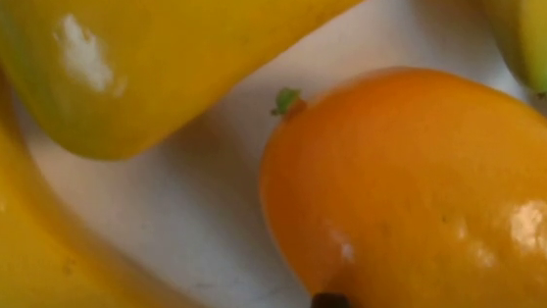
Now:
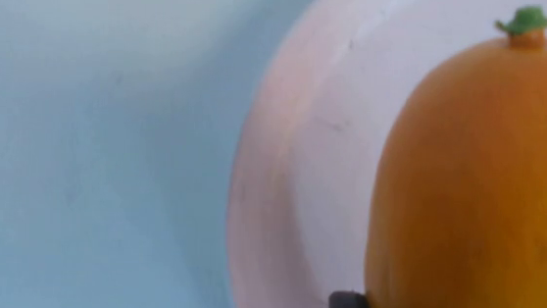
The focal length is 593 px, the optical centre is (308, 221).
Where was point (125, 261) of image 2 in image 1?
out of view
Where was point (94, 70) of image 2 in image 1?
out of view
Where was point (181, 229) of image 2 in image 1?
out of view
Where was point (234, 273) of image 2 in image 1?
out of view
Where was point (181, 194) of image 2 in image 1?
out of view
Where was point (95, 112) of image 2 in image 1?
out of view
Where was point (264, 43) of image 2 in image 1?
out of view
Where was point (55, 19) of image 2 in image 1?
out of view
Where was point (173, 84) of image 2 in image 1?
out of view
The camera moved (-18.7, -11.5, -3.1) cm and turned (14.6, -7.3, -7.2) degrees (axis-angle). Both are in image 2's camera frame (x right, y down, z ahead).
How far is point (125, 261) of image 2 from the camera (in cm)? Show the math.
In image 1: out of view, so can't triangulate
Depth: about 20.5 cm
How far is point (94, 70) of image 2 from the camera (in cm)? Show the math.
In image 1: out of view, so can't triangulate
Depth: about 20.4 cm
